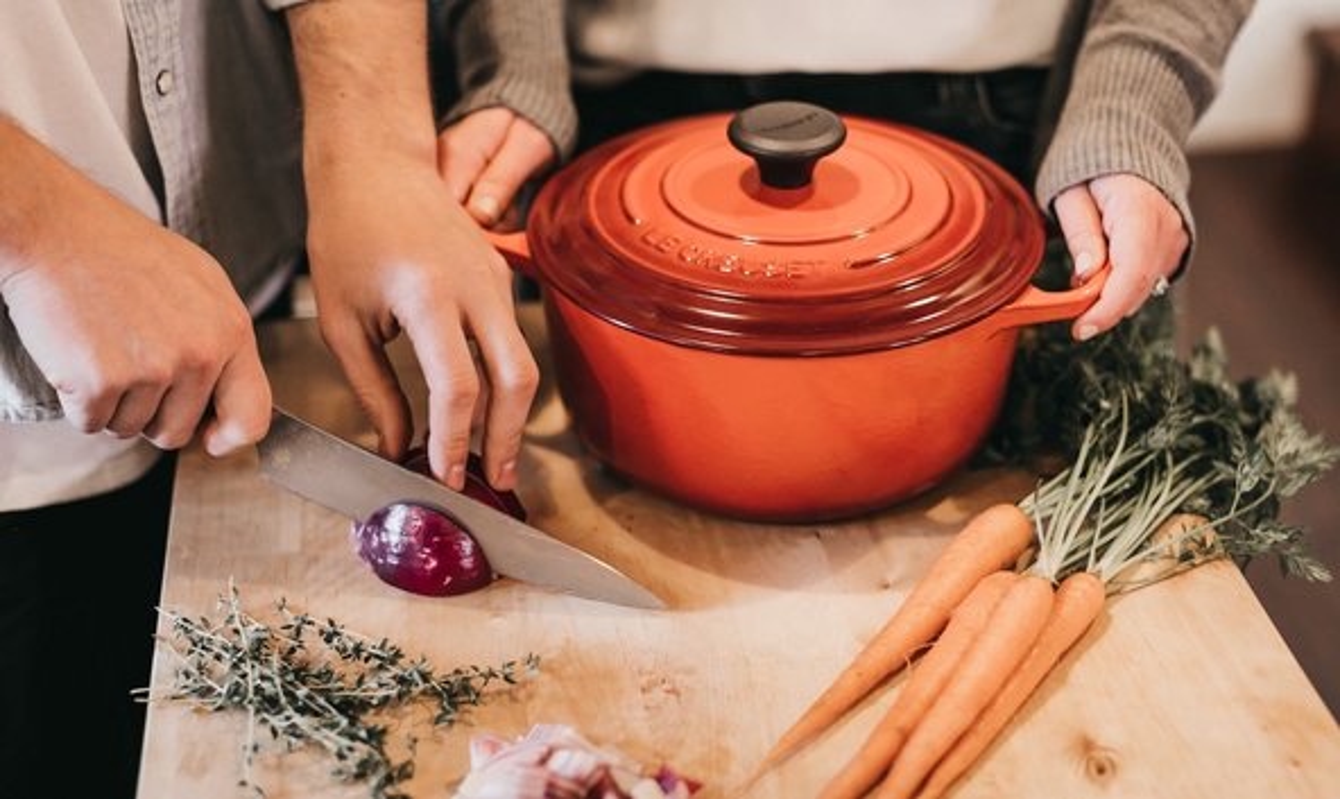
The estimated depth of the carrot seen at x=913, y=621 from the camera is 1.008 meters.
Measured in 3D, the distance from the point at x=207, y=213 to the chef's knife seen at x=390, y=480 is 0.199 meters.
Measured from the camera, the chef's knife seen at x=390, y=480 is 1.016 meters away.
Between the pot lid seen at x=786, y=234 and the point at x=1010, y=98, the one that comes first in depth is the pot lid seen at x=786, y=234.
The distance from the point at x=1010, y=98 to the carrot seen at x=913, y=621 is 0.370 meters.
